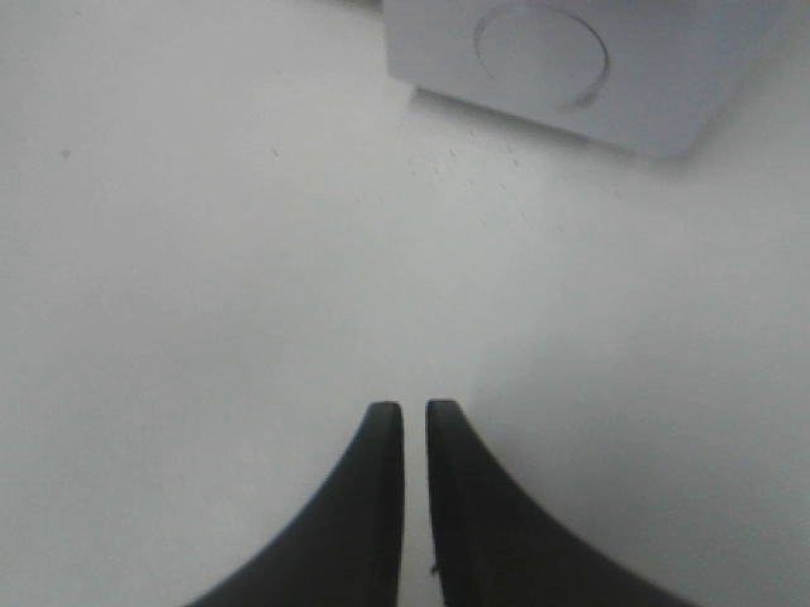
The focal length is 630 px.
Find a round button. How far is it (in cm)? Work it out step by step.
Location: (544, 56)
Endpoints: (474, 42), (607, 69)
Apparent size = √((607 - 474)² + (69 - 42)²) = 136 px
Physical size ≈ 3.3 cm
Depth = focal length · physical size / apparent size = 630 · 3.3 / 136 = 15.3 cm
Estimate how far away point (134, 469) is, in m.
0.166
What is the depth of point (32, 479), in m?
0.166
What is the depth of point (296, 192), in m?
0.193
